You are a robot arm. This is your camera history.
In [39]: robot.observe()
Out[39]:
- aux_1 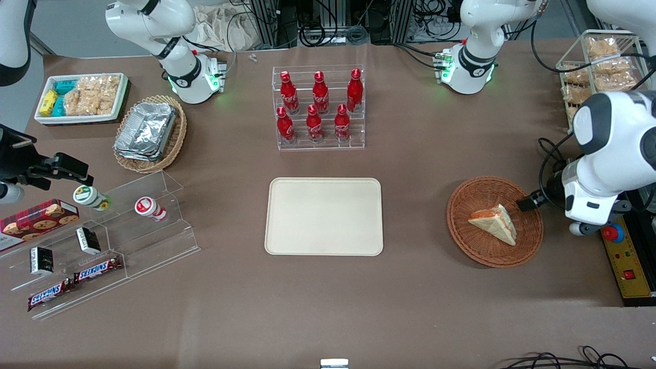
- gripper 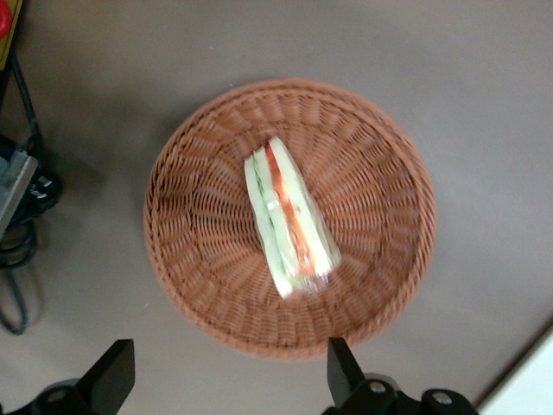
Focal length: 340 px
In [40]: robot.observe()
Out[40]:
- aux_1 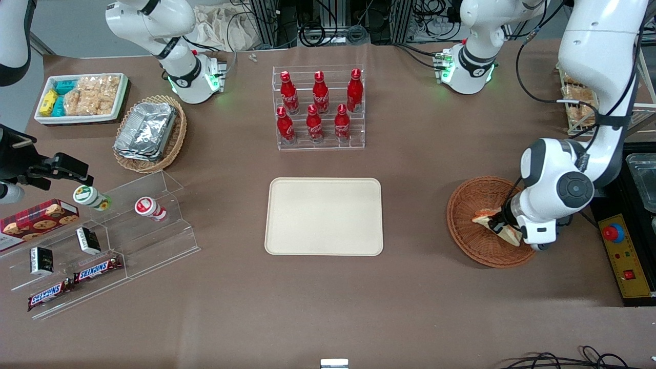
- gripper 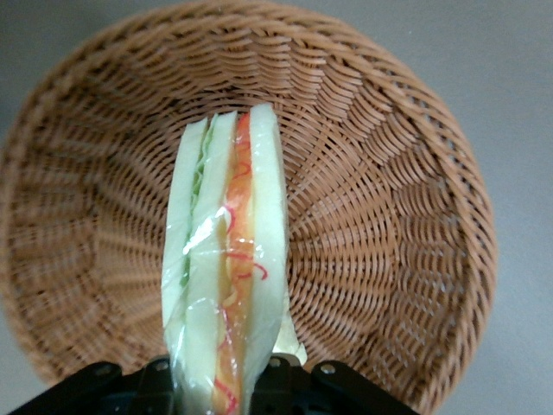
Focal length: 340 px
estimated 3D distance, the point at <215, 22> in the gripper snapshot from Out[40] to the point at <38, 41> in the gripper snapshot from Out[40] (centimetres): 15.1
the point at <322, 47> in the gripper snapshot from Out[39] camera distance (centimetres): 34.7
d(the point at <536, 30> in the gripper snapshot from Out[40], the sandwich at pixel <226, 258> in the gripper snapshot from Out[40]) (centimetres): 22.9
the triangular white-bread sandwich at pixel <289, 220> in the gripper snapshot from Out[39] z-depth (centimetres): 28.7
